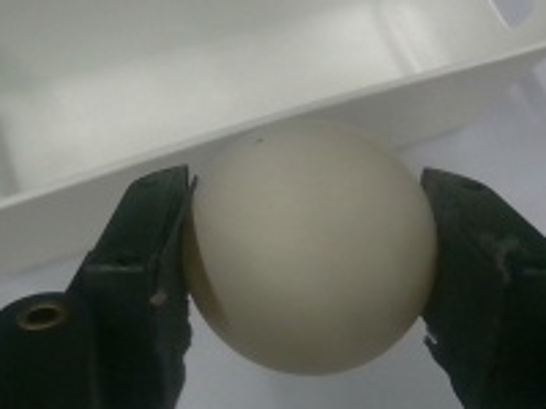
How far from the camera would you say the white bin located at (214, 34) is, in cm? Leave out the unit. 31
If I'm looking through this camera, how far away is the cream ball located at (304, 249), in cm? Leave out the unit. 8
